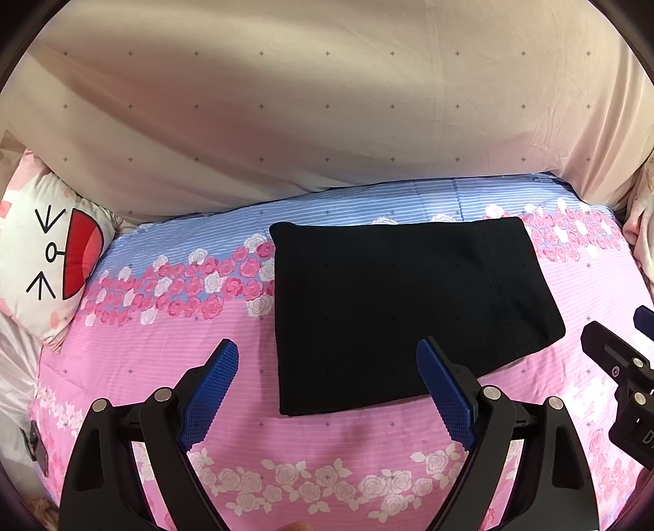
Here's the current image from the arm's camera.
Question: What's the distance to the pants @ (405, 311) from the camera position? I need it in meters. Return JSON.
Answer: {"estimate_m": 0.238}

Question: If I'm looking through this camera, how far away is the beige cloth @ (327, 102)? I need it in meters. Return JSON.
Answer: {"estimate_m": 0.199}

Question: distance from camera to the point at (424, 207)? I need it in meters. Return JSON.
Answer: {"estimate_m": 0.359}

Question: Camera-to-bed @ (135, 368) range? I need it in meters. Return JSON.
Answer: {"estimate_m": 0.266}

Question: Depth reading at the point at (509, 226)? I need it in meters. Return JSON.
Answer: {"estimate_m": 0.249}

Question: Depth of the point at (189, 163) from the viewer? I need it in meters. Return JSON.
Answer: {"estimate_m": 0.301}

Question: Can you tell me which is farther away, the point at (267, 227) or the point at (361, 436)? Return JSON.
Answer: {"estimate": "point at (267, 227)"}

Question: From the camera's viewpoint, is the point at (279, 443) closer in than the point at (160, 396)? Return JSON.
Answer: {"estimate": false}

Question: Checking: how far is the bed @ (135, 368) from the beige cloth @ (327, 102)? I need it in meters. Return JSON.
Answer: {"estimate_m": 0.411}

